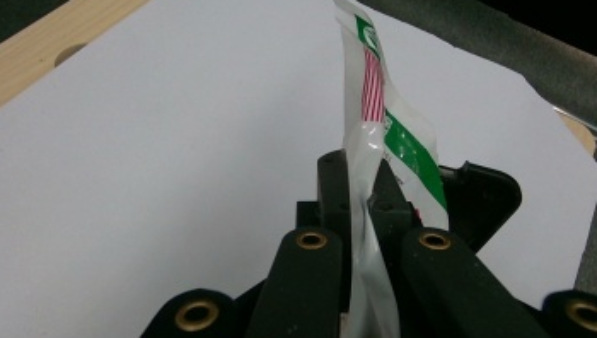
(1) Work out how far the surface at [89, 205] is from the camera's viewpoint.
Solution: Approx. 31.7 cm
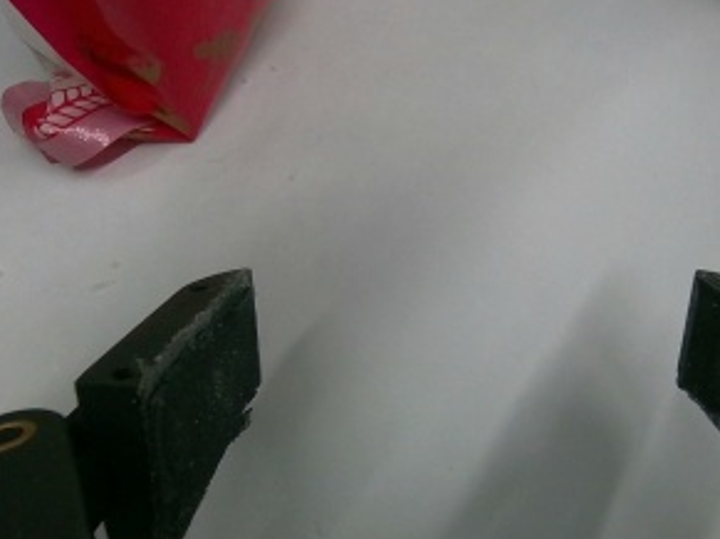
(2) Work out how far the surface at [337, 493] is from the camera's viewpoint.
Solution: Approx. 10.4 cm
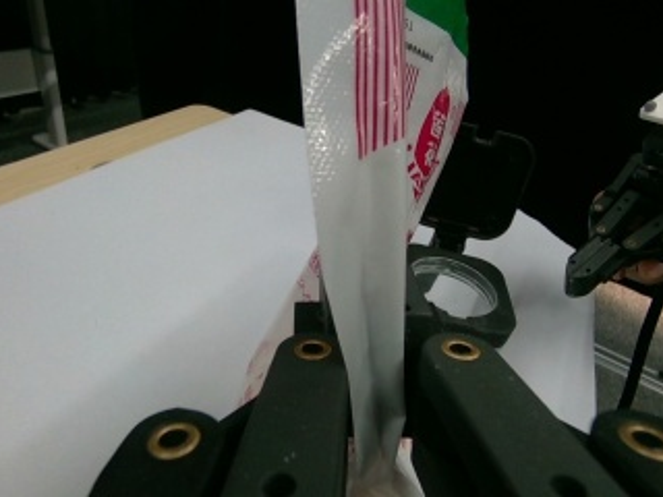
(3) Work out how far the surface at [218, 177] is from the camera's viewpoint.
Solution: Approx. 50.2 cm
